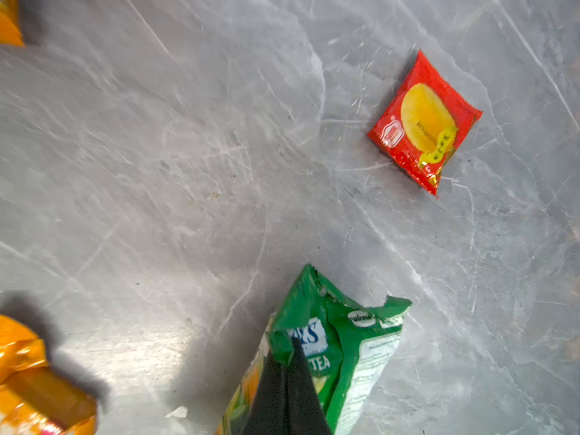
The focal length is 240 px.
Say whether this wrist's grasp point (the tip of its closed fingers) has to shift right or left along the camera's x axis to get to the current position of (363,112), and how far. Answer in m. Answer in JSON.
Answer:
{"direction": "right", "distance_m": 0.066}

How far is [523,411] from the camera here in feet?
0.914

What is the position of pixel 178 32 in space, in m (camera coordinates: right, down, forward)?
(-0.078, -0.120, 0.166)

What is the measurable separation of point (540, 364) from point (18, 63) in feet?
1.738

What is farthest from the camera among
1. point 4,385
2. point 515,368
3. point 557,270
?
point 557,270

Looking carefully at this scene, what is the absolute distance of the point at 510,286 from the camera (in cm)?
27.2

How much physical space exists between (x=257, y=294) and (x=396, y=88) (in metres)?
0.211

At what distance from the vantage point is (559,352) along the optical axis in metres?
0.299

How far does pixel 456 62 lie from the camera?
0.249 meters

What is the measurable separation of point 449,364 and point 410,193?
6.37 inches

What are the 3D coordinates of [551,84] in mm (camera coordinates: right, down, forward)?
(317, -150, 298)

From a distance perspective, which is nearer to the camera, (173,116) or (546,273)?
(173,116)

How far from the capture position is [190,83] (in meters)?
0.168

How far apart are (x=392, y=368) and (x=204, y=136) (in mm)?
241

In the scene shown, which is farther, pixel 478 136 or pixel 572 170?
pixel 572 170

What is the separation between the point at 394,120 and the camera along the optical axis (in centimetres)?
20.7

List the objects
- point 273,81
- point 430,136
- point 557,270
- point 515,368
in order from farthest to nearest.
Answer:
point 557,270, point 515,368, point 430,136, point 273,81

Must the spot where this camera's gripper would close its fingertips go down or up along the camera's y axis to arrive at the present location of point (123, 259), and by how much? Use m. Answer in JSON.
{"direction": "up", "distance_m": 0.024}

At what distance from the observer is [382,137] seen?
0.206 meters

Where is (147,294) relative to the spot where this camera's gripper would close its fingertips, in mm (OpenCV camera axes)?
(-93, -1, 64)

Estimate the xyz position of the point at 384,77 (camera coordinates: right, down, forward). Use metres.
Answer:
(0.086, -0.119, 0.221)

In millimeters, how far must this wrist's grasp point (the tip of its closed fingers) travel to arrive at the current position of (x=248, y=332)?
95

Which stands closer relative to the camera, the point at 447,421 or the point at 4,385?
the point at 4,385

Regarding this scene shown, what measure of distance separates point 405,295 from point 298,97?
0.188m

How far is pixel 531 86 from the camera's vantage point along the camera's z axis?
28.6cm

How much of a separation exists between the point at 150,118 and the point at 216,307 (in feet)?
0.425

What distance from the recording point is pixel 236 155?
0.586ft
